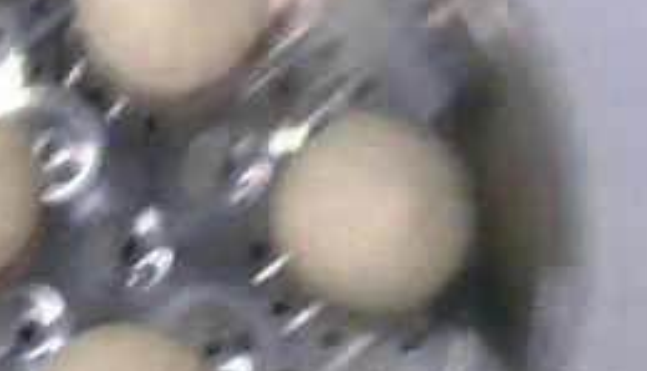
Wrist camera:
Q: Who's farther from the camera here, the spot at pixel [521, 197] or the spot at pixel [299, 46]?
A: The spot at pixel [299, 46].
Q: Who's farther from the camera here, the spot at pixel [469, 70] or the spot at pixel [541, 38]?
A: The spot at pixel [541, 38].
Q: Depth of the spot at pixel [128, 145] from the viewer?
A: 32.4 cm.
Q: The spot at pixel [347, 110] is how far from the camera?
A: 34.1 cm.
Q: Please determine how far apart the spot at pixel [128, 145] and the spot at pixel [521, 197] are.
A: 14.9 cm.
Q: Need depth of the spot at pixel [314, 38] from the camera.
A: 34.3 cm.
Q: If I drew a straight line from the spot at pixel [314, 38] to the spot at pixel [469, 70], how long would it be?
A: 6.7 cm.
